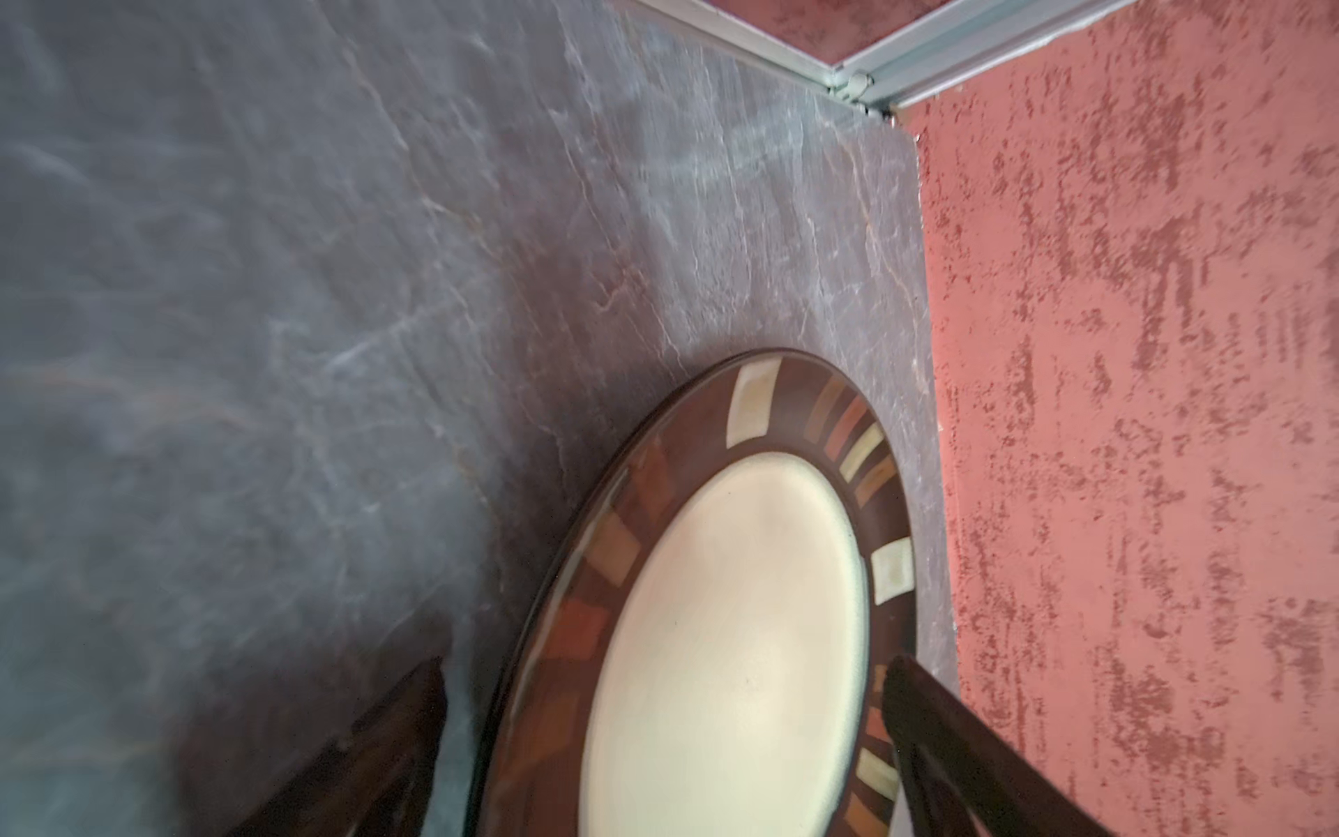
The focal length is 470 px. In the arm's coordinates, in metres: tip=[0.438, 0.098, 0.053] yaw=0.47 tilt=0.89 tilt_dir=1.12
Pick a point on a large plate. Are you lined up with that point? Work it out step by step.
Large plate: pixel (774, 402)
Where the gripper would land if it went straight down: (592, 651)
Offset right in the image ≈ 0.071 m
Offset up in the image ≈ 0.057 m
Image right, in the arm's axes = (cos(yaw), sin(yaw)) = (cos(0.47), sin(0.47)) = (0.892, 0.453)
Image up, in the arm's axes = (-sin(yaw), cos(yaw)) = (-0.453, 0.892)
Move = offset right · image right + offset up · image up = 0.071 · (0.892, 0.453) + 0.057 · (-0.453, 0.892) = (0.038, 0.083) m
New position = tip + move = (0.438, 0.098) + (0.038, 0.083) = (0.476, 0.181) m
Distance to move = √(0.038² + 0.083²) = 0.091 m
Lined up (within 0.02 m)? 0.091 ≥ 0.02, so no
